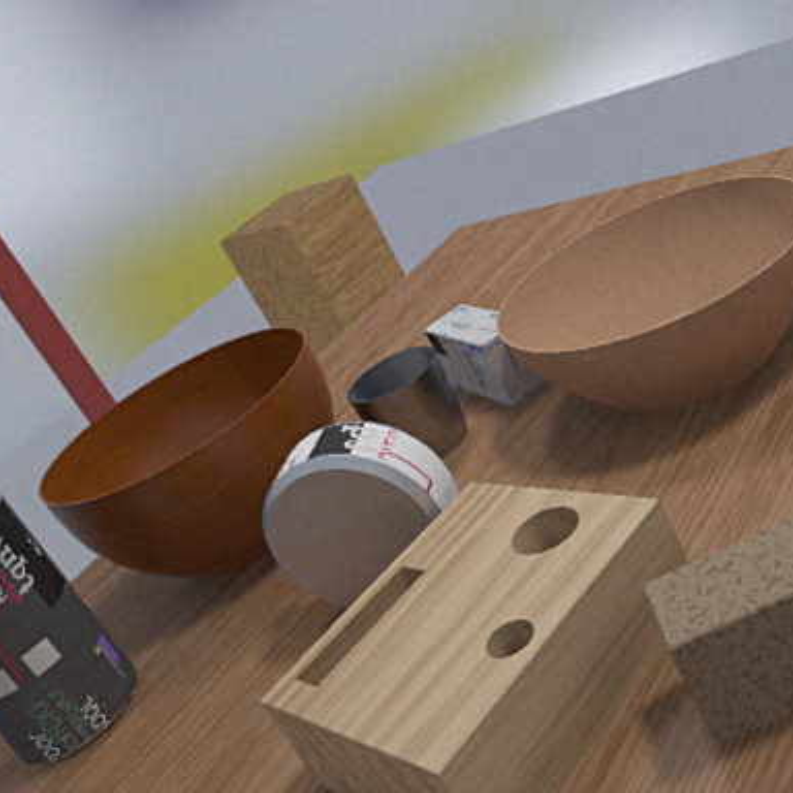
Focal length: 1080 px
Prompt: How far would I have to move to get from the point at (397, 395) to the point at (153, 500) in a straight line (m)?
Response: 0.136 meters

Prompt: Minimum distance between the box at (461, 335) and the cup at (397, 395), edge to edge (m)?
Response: 0.018 meters

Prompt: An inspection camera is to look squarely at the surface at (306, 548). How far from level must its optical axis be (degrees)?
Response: 0°

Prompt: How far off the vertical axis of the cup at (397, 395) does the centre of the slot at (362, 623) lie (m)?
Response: 0.218 meters

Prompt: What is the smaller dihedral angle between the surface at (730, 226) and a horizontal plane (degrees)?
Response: 62°

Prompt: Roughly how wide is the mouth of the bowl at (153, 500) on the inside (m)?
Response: 0.163 meters

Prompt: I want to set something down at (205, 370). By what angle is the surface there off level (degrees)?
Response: 88°

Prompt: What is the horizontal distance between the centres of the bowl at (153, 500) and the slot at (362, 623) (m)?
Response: 0.237 meters

